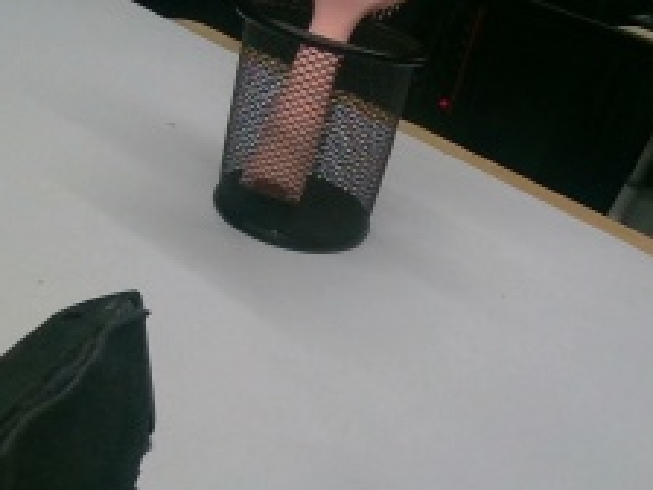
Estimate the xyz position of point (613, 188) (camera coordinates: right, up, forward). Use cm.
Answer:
(76.3, 15.1, 163.6)

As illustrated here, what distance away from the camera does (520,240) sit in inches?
15.14

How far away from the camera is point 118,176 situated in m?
0.33

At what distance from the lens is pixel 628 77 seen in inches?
62.01

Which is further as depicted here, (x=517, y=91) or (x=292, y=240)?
(x=517, y=91)

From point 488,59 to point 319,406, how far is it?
1798 mm

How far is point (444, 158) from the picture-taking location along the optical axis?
1.594 feet

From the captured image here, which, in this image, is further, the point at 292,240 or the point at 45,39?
the point at 45,39

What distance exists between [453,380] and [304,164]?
0.381 ft

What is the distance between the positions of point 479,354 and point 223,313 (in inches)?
4.29

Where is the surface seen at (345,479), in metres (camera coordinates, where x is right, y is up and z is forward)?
(0.006, -0.072, 0.190)

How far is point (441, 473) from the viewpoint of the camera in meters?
0.20

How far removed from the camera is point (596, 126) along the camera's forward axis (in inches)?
64.86

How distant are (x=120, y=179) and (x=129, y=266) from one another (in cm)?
8.0

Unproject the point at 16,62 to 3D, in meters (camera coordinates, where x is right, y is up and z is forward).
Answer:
(-0.201, 0.118, 0.432)

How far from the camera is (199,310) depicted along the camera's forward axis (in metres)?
0.25

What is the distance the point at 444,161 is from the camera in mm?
481

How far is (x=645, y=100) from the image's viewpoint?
5.087 ft

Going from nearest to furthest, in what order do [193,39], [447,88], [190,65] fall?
[190,65], [193,39], [447,88]

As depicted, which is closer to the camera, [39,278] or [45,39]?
[39,278]

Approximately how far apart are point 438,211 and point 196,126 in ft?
0.54

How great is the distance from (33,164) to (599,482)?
0.942 ft

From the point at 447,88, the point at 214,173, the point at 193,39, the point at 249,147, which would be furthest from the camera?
the point at 447,88
